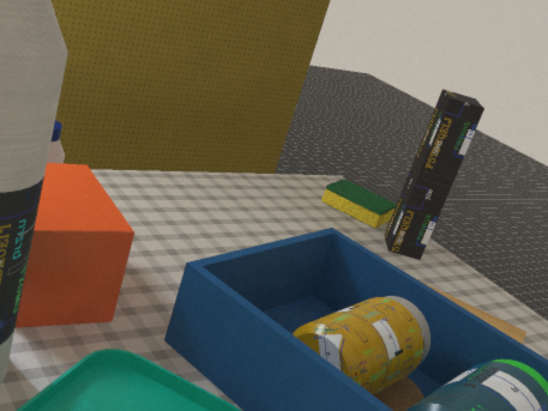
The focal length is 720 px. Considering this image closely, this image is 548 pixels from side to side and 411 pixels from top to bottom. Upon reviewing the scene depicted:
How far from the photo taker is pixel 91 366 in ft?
1.727

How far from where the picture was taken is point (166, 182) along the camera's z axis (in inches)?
35.03

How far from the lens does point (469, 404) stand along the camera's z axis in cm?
49.0

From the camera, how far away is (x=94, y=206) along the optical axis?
57.6 centimetres

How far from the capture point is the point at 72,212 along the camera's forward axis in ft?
1.824

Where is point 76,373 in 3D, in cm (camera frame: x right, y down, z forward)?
(-14.0, 11.9, 50.7)

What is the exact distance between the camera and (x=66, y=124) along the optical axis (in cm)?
99.1

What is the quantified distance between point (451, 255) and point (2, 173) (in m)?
0.678

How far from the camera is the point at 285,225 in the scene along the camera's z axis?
34.62 inches

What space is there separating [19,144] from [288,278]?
33.8cm

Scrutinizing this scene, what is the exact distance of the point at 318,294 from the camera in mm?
725

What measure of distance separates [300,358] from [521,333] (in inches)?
15.50

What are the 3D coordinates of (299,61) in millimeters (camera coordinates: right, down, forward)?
(41, -235, 1175)

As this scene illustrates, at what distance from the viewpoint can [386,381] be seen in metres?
0.560

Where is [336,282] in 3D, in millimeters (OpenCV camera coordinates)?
(61, 75, 709)
